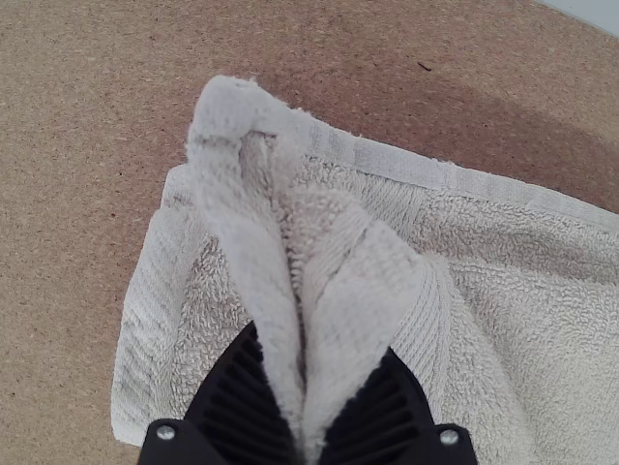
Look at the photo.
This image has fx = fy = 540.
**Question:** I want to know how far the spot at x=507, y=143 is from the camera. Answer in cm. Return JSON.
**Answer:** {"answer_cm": 19.9}

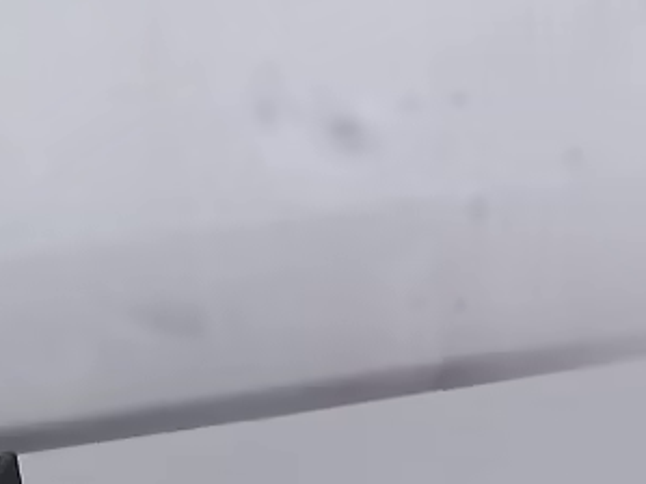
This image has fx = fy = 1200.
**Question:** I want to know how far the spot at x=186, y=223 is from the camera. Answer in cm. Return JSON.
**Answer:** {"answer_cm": 74.6}

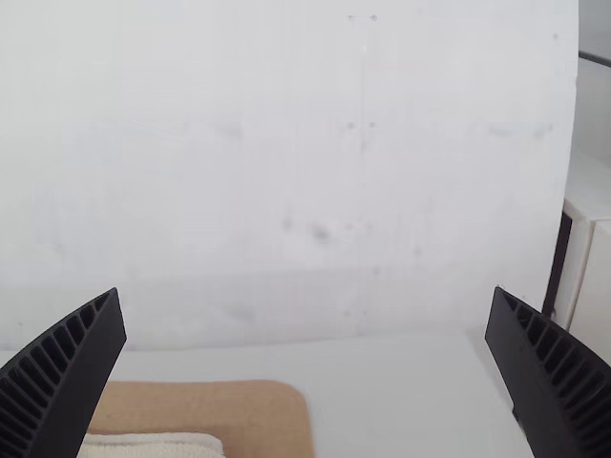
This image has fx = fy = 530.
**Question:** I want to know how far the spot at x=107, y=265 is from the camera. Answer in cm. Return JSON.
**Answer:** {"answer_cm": 74.0}

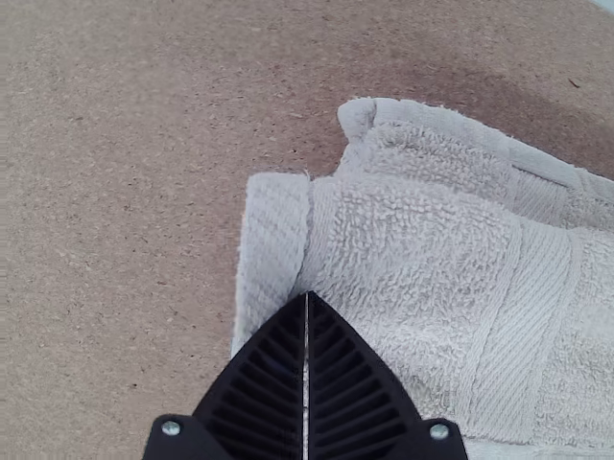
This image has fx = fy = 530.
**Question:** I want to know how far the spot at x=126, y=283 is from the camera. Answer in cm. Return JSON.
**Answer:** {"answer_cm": 17.2}

